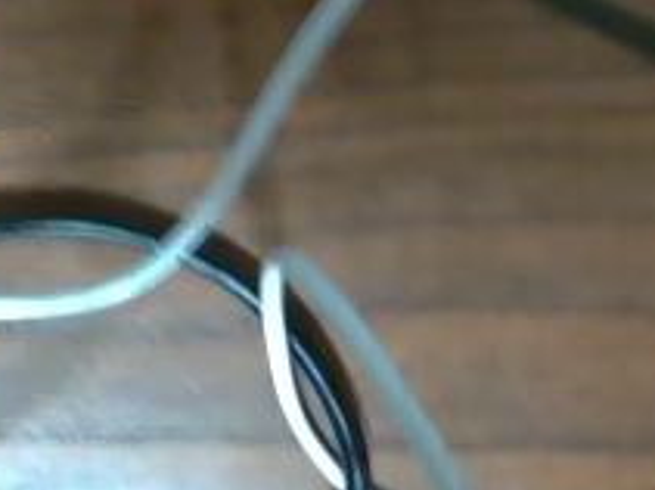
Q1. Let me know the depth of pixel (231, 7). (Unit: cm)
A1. 16.7 centimetres

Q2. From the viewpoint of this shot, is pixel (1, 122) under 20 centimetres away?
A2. yes

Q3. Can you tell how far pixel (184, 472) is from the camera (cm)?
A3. 17.4 centimetres

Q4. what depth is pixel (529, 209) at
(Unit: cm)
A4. 17.9 centimetres

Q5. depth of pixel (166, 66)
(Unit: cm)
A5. 16.6 centimetres

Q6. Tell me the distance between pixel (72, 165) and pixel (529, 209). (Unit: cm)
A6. 7.7 centimetres

